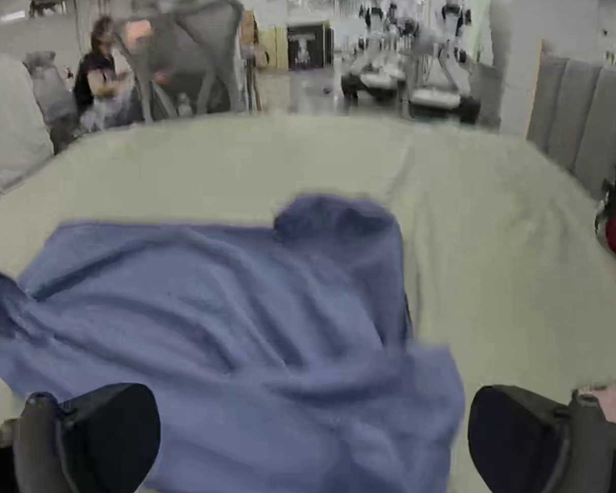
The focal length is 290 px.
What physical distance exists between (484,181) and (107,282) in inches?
27.37

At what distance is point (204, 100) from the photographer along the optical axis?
110.6 centimetres

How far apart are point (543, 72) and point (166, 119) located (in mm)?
1463

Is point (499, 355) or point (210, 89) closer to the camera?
point (499, 355)

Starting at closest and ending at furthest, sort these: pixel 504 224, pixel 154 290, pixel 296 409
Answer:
pixel 296 409 < pixel 154 290 < pixel 504 224

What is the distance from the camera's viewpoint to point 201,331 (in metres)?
0.260

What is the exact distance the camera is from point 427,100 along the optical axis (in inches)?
92.07

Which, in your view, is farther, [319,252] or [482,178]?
[482,178]

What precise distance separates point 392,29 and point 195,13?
112.15 inches

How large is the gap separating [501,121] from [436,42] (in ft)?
3.295

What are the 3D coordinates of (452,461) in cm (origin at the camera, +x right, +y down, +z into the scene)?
(11.8, 17.9, 17.5)

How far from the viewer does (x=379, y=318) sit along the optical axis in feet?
0.863

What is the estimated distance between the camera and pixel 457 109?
88.16 inches

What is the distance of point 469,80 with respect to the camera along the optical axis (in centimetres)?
220.8

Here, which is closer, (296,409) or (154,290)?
(296,409)

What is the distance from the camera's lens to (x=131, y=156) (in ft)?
2.426

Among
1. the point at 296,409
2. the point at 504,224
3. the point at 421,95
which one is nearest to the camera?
the point at 296,409

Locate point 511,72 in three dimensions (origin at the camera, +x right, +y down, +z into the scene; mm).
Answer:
(1910, -1652, 1948)

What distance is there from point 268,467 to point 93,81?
200.2 cm

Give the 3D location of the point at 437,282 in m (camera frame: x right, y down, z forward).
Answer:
(0.157, 0.044, 0.326)

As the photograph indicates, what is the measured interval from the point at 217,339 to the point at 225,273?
0.287 ft

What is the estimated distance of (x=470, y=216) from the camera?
1.410 ft

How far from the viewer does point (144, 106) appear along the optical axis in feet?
3.359
